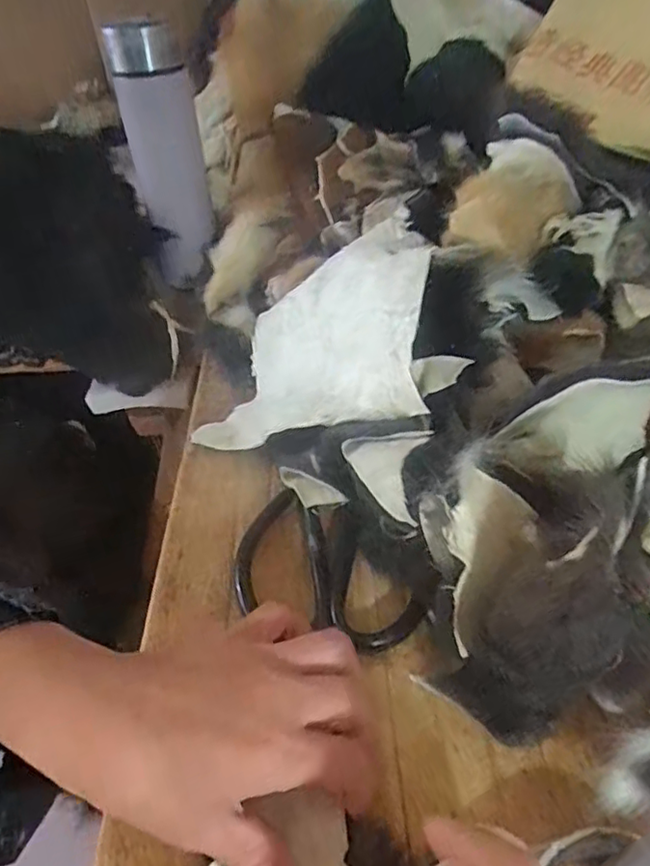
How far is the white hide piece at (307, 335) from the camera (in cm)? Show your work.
Edges: (191, 440), (433, 248)
Real span ≈ 20.1 cm
Apparent span = √((433 − 191)² + (440 − 248)²) = 309 px
Focal length ≈ 600 px
Depth = focal length × real span ÷ apparent span = 600 × 20.1 ÷ 309 = 39.0 cm
